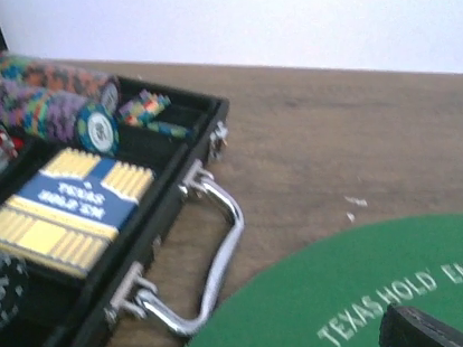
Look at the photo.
Input: tcp to the metal handle along the approach axis, how far
[millimeters] Reply in plain English.
Output: Looking down the gripper's axis, the fingertips are behind the metal handle by 125 mm.
Input: What left-right shift would put the TCP in line with the open black case at (147, 240) (millimeters)? Reply in plain English.
Output: Seen from the wrist camera, the open black case at (147, 240) is offset from the fingertips by 13 mm to the left.
